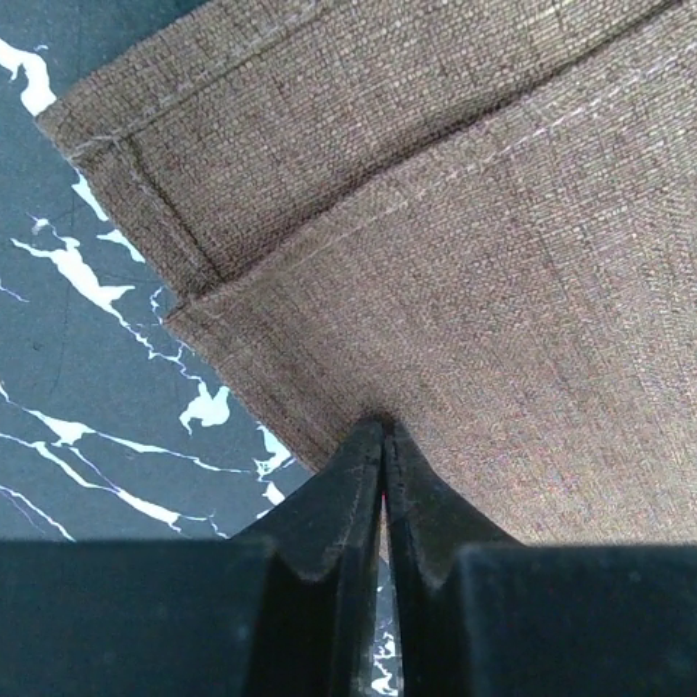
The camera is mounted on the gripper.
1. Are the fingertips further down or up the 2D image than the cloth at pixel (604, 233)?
The fingertips are further down in the 2D image.
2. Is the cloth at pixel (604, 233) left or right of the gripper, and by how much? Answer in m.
It comes to 0.043 m right.
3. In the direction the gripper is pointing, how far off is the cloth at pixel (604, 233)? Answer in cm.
Around 1.3 cm forward.
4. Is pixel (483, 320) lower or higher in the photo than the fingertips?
In the photo, pixel (483, 320) appears higher than the fingertips.
